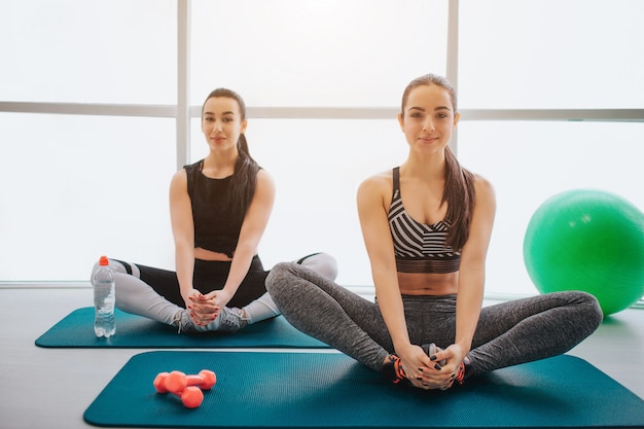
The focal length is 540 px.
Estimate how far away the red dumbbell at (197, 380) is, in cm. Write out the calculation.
Opposite edges: (163, 382), (216, 380)
Actual size ≈ 13.9 cm
Apparent size = √((216 - 163)² + (382 - 380)²) = 53 px
Depth = focal length · actual size / apparent size = 540 · 13.9 / 53 = 141.6 cm
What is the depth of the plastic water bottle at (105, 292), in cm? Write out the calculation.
Opposite edges: (102, 255), (106, 338)
Actual size ≈ 31.3 cm
Apparent size = √((106 - 102)² + (338 - 255)²) = 83 px
Depth = focal length · actual size / apparent size = 540 · 31.3 / 83 = 203.6 cm
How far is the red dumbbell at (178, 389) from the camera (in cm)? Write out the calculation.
Opposite edges: (156, 376), (202, 400)
Actual size ≈ 13.2 cm
Apparent size = √((202 - 156)² + (400 - 376)²) = 52 px
Depth = focal length · actual size / apparent size = 540 · 13.2 / 52 = 137.1 cm
